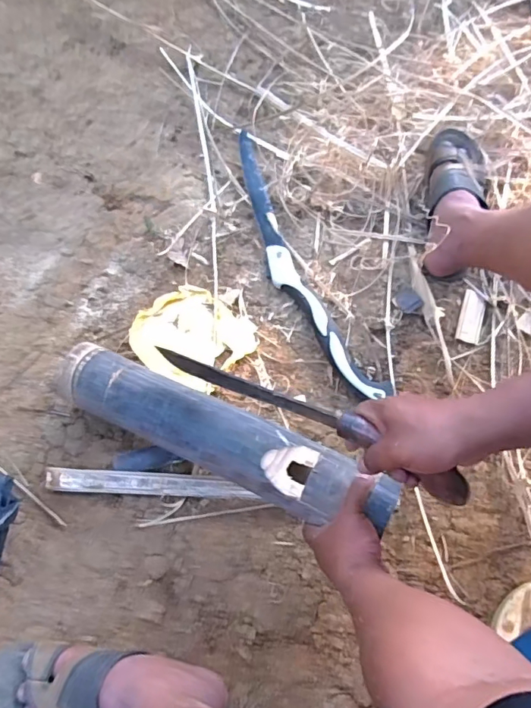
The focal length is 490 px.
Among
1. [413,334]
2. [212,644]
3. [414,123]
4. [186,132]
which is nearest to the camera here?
[212,644]

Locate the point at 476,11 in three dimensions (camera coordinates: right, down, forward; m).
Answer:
(0.493, -0.800, 1.142)

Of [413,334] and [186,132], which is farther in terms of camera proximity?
[186,132]

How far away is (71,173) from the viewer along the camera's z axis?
92.6 cm

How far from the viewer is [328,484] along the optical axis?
54.3cm

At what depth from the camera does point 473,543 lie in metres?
0.653

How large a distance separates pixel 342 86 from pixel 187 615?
0.992 meters

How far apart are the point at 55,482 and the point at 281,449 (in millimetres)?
324

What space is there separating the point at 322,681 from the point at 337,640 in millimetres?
47

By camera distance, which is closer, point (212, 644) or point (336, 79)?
point (212, 644)

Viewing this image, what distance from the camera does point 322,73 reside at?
1.031 meters

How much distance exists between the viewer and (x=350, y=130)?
93.4 centimetres

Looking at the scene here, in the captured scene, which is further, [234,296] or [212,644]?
[234,296]

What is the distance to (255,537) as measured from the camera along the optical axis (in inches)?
26.26

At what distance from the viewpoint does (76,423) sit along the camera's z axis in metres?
0.726

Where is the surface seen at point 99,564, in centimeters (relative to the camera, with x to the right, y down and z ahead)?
(-22.0, 27.9, 64.9)

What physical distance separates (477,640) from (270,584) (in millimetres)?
397

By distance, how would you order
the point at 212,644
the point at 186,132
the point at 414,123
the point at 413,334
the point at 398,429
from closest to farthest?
the point at 398,429, the point at 212,644, the point at 413,334, the point at 414,123, the point at 186,132

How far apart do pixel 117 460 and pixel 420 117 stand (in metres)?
0.786

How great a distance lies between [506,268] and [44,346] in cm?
69.9

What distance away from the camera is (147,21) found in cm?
112.9

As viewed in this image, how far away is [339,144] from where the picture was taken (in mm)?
908

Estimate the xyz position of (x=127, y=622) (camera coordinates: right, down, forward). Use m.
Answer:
(-0.175, 0.341, 0.621)
